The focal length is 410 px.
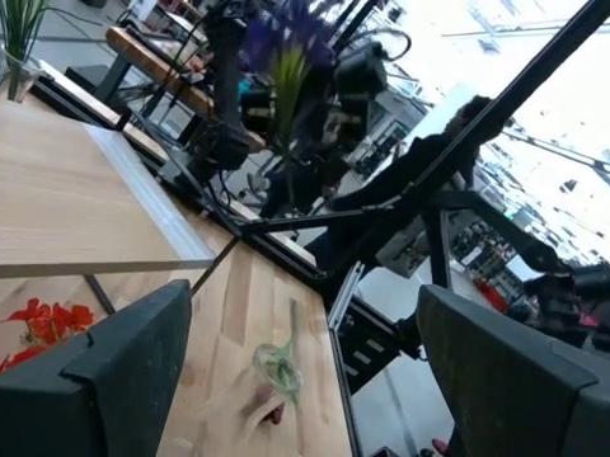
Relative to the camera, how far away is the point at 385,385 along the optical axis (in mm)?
2620

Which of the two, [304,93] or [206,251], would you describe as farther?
[304,93]

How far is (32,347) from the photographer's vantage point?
34.3 cm

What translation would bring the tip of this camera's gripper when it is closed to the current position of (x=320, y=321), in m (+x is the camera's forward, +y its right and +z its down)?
(0.681, 0.028, 0.159)

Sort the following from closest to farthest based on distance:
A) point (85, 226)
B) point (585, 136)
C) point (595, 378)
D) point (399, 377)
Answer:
point (595, 378)
point (85, 226)
point (399, 377)
point (585, 136)

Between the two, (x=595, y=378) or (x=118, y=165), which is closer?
(x=595, y=378)

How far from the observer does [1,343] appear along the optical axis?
0.33 meters

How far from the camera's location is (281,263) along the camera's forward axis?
2.835ft

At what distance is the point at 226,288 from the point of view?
25.52 inches

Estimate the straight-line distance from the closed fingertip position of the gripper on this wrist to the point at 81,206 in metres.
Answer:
0.26

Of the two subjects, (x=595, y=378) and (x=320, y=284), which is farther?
(x=320, y=284)

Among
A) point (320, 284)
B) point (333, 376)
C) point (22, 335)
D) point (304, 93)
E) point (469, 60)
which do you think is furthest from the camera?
point (469, 60)

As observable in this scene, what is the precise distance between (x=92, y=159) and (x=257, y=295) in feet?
1.31

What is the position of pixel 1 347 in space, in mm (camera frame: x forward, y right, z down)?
(325, -257, 101)

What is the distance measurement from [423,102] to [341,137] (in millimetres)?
4147

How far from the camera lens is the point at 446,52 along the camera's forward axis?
425.3cm

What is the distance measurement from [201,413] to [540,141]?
4.42 m

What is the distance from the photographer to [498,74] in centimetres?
411.9

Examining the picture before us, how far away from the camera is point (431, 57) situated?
169.78 inches

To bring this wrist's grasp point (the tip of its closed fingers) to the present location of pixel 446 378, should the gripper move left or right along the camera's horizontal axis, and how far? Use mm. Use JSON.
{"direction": "right", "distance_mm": 31}

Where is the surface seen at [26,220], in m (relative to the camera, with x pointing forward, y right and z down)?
(0.247, -0.177, -0.005)

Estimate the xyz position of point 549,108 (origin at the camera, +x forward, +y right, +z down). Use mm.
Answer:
(3985, 2258, -1113)

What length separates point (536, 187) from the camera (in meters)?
4.00

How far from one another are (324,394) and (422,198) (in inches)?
16.26

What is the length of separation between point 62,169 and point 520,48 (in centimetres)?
460.8

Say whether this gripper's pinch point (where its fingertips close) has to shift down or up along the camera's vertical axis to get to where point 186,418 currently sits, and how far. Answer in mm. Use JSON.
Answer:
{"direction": "down", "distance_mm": 172}

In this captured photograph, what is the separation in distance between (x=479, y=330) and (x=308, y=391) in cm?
54.6
